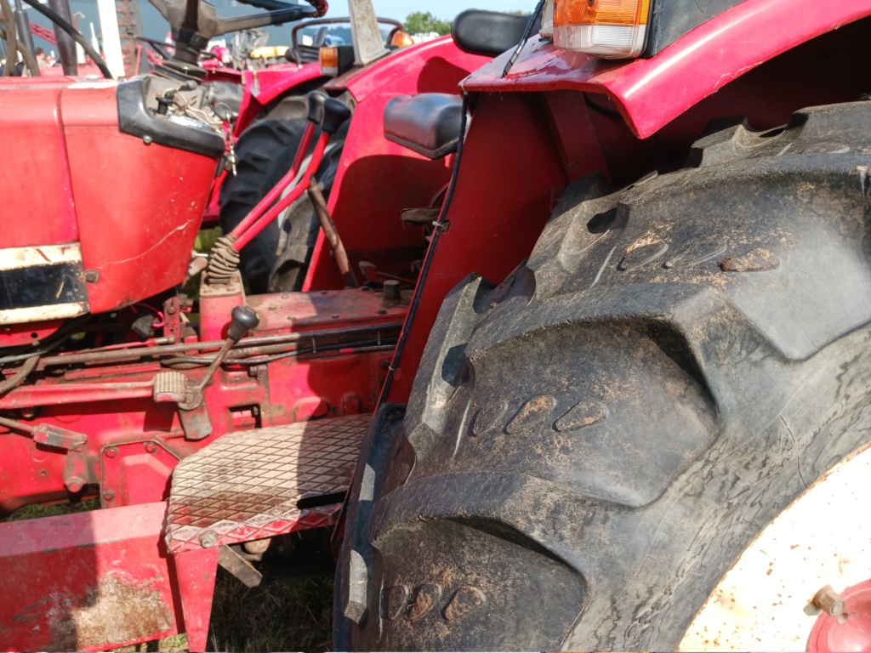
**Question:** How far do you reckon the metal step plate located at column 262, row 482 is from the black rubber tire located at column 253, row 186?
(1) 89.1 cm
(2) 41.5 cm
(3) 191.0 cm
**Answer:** (3)

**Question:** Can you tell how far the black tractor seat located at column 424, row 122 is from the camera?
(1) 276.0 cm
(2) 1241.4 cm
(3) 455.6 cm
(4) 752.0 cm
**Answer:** (1)

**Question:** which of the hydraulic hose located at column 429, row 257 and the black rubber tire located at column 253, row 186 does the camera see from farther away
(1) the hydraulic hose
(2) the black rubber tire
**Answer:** (2)

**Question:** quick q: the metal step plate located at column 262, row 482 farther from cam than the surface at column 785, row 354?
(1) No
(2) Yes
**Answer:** (2)

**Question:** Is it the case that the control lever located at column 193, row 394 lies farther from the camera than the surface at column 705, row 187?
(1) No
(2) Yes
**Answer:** (2)

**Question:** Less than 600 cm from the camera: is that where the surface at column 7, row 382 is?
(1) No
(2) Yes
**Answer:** (2)

